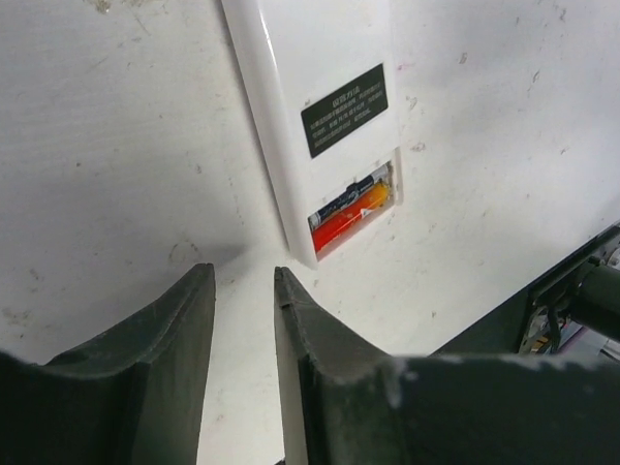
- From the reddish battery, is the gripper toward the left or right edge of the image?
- left
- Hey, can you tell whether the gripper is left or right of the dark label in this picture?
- left
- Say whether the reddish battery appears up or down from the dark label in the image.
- down
